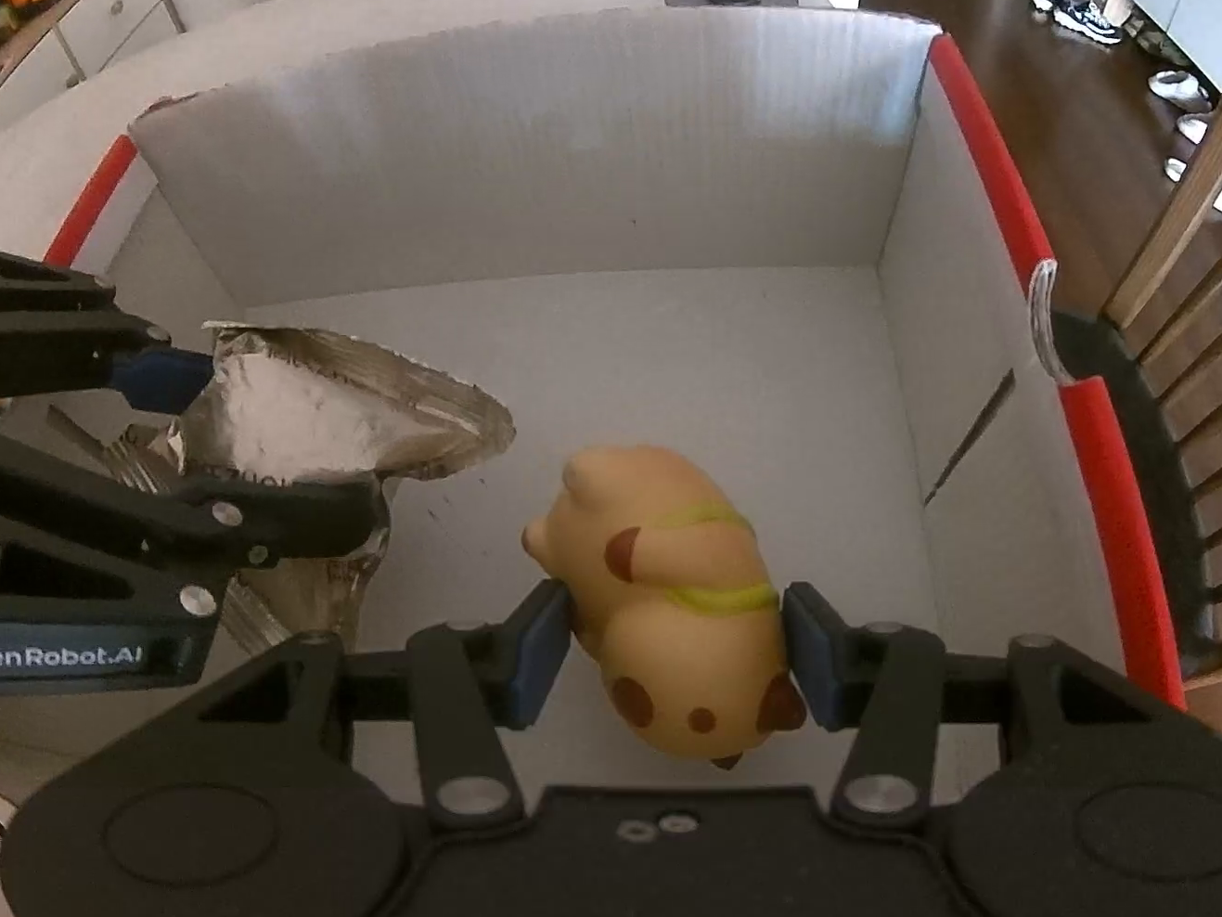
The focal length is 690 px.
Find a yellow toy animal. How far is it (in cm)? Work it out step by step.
Position in the image: (661, 569)
Opposite edges: (587, 449), (756, 746)
Span in the image = sqrt((756 - 587)^2 + (746 - 449)^2) = 342 px
True span: about 6.9 cm
Distance = focal length * true span / span in the image = 690 * 6.9 / 342 = 13.9 cm
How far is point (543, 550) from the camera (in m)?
0.146
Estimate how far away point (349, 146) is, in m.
0.199
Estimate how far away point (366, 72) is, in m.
0.175
